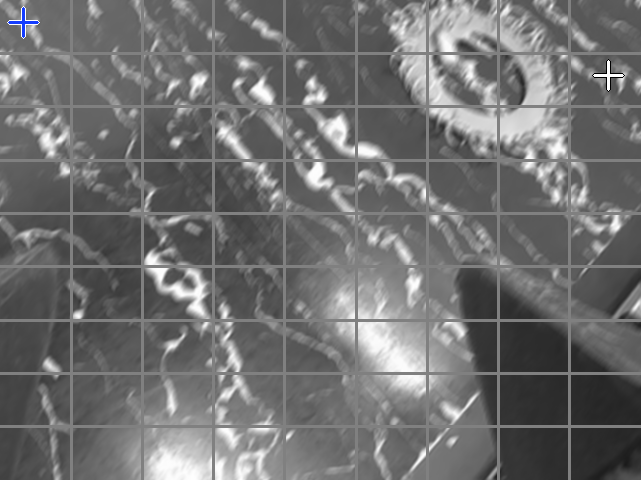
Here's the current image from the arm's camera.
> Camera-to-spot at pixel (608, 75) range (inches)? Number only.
24.8
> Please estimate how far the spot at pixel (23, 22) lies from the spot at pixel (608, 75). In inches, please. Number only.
19.6
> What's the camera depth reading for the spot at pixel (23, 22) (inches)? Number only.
18.3
